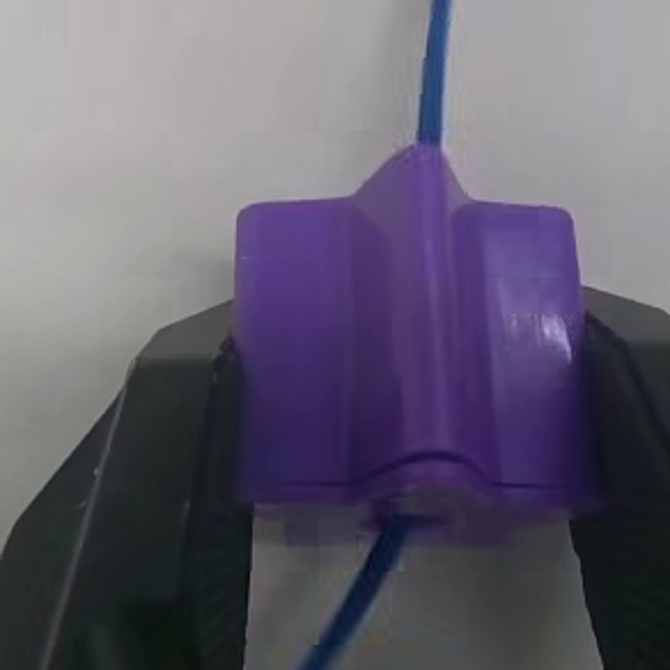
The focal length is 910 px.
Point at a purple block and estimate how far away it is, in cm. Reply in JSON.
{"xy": [407, 322], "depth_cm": 7.5}
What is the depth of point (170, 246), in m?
0.107
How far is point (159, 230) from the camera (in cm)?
10.8
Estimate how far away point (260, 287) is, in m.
0.084
